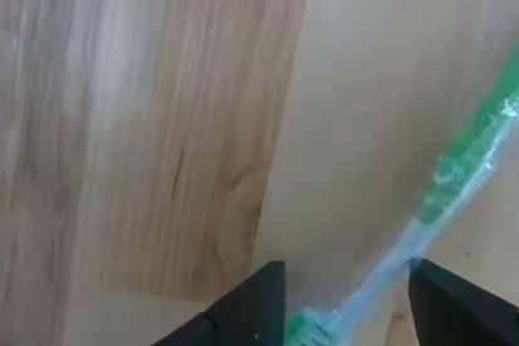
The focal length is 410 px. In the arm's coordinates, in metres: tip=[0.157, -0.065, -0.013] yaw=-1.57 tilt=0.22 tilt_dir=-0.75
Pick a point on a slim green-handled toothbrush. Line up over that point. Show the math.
Slim green-handled toothbrush: pixel (318, 332)
Where the gripper would land: (348, 266)
Error right in the image ~ -0.009 m
Error up in the image ~ -0.019 m
Image right, in the arm's axes = (cos(yaw), sin(yaw)) = (cos(-1.57), sin(-1.57)) = (0.001, -1.000)
Image up, in the arm's axes = (-sin(yaw), cos(yaw)) = (1.000, 0.001)
Move = error right * image right + error up * image up = -0.009 * (0.001, -1.000) + (-0.019) * (1.000, 0.001) = (-0.019, 0.009) m
Goal = tip + move = (0.157, -0.065) + (-0.019, 0.009) = (0.138, -0.056) m
Distance to move = sqrt((-0.019)**2 + 0.009**2) = 0.021 m
Lined up already (within 0.02 m)? 0.021 >= 0.02, so no
